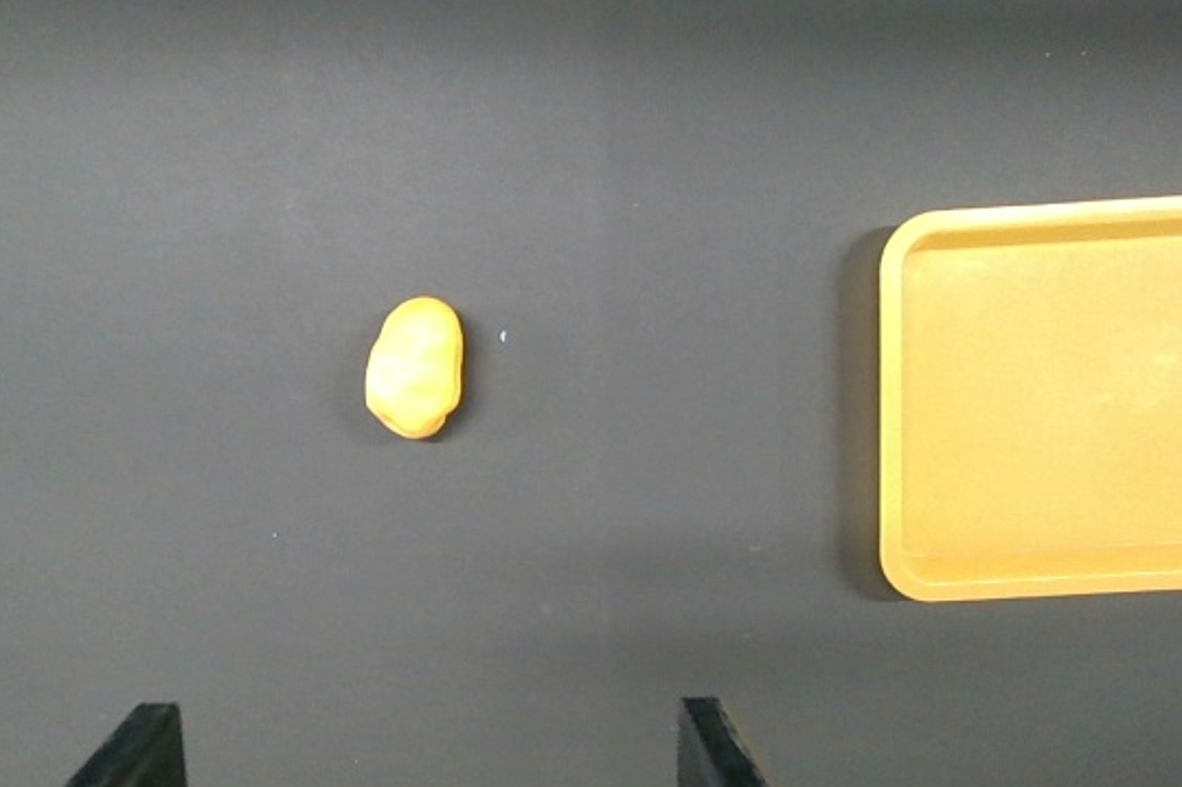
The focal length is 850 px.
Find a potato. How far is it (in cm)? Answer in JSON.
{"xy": [413, 367], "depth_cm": 54.2}
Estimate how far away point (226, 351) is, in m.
0.596
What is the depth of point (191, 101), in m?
0.575
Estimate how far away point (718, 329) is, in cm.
58.6
